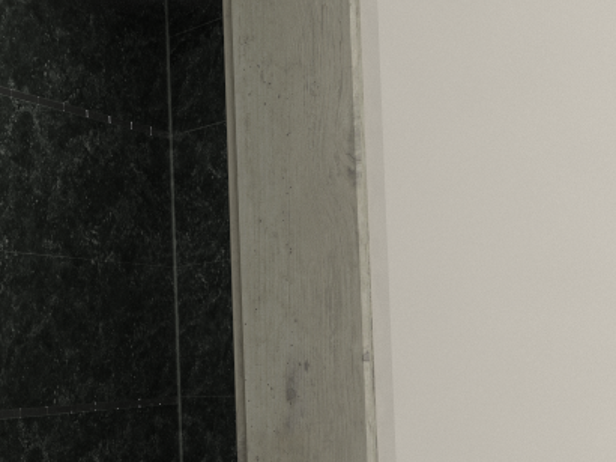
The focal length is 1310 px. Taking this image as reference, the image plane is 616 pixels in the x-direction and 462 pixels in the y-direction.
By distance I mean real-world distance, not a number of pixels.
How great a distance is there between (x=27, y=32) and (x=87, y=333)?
113cm

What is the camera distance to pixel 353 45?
159cm

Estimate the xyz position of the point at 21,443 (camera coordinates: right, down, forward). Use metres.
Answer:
(-0.99, 0.74, 4.72)

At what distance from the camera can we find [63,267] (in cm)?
503

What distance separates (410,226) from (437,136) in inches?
4.4

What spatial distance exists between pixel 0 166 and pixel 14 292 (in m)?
0.44

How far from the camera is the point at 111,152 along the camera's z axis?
5372mm

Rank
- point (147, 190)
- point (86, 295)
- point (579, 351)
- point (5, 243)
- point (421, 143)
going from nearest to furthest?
point (579, 351) < point (421, 143) < point (5, 243) < point (86, 295) < point (147, 190)

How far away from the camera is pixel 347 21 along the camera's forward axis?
159 cm

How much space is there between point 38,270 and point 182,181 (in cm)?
98

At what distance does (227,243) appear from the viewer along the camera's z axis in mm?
5413

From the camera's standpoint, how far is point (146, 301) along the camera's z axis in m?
5.50

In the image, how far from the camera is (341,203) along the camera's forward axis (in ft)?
5.20

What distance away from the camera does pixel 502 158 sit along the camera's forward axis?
151 cm

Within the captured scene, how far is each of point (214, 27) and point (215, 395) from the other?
150 cm

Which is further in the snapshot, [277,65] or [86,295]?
[86,295]

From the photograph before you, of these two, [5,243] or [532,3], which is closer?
[532,3]

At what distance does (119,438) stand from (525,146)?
3.99 m

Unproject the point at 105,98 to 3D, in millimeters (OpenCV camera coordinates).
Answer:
(-782, -518, 5364)

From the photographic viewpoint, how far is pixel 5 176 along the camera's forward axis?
478cm

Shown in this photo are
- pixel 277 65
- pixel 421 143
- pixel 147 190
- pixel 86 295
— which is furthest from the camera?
pixel 147 190

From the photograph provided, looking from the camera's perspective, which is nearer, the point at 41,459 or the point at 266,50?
the point at 266,50

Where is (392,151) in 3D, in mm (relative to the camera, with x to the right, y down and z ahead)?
(102, -95, 1566)
